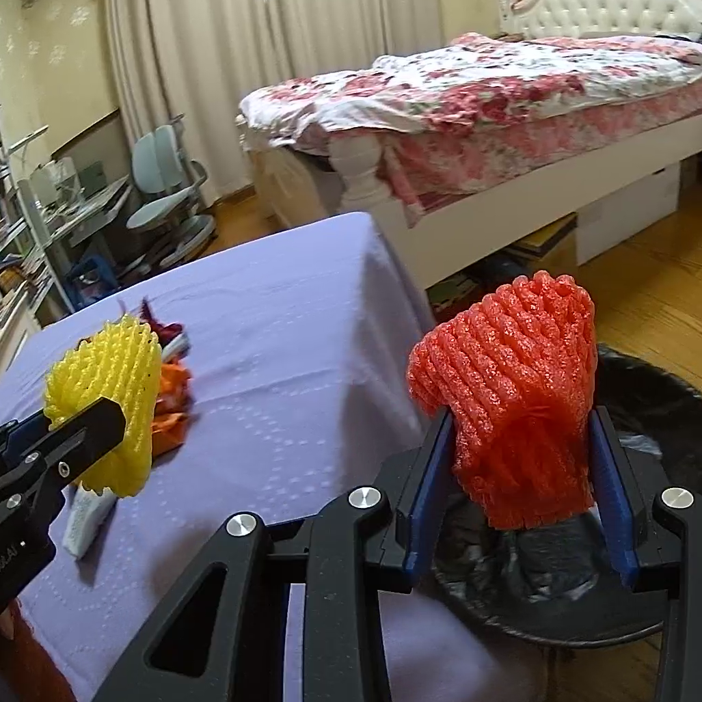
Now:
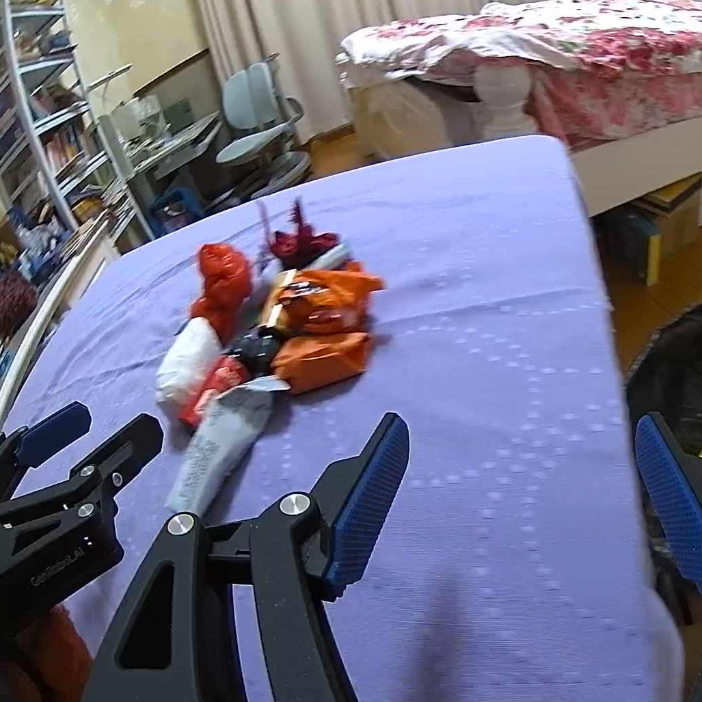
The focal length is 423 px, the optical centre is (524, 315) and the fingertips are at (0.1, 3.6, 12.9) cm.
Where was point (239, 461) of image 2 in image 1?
[106, 515]
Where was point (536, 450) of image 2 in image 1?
[270, 505]
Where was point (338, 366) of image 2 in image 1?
[163, 440]
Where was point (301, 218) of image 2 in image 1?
[150, 313]
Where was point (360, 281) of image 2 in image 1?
[174, 372]
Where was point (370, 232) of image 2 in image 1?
[209, 320]
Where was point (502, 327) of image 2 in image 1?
[269, 405]
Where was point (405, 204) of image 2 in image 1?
[240, 292]
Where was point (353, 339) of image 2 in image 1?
[172, 418]
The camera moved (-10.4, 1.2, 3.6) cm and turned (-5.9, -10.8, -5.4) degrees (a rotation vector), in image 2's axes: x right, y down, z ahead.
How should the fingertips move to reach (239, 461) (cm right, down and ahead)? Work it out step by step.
Same point in image 1: (106, 515)
Lens distortion: too large to triangulate
Depth by eye ≈ 17.0 cm
Right of the camera ≈ -14.6 cm
Down from the camera ≈ 7.5 cm
Offset = (right, down, depth) - fingertips = (-14.6, 7.5, 17.0) - (0.1, 3.6, 12.9) = (-14.7, 3.9, 4.1) cm
If I closed now, would that point be between the fingertips? no
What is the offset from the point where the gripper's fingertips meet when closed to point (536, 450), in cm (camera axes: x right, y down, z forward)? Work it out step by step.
Same point in image 1: (270, 505)
Lens distortion: too large to triangulate
Depth by eye ≈ 16.0 cm
Right of the camera ≈ 0.5 cm
Down from the camera ≈ 5.3 cm
Offset = (right, down, depth) - fingertips = (0.5, 5.3, 16.0) - (0.1, 3.6, 12.9) = (0.4, 1.7, 3.1) cm
If I closed now, would that point be between the fingertips? no
